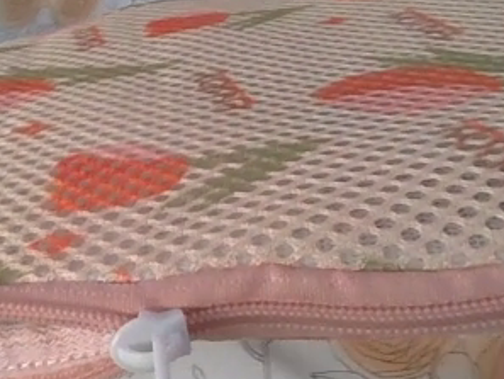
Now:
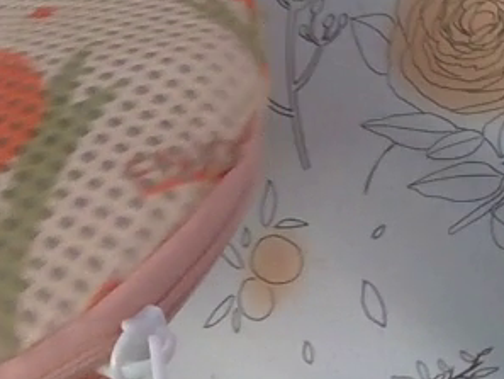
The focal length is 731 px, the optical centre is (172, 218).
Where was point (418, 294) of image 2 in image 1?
out of view
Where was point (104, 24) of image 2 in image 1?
hidden
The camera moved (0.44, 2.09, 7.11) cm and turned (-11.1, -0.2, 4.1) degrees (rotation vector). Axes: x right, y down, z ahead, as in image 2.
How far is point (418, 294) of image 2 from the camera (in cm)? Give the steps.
Match in image 1: out of view, so can't triangulate
Depth: about 14.6 cm
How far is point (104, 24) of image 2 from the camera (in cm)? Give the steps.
Match in image 1: hidden, so can't triangulate
Depth: about 12.1 cm
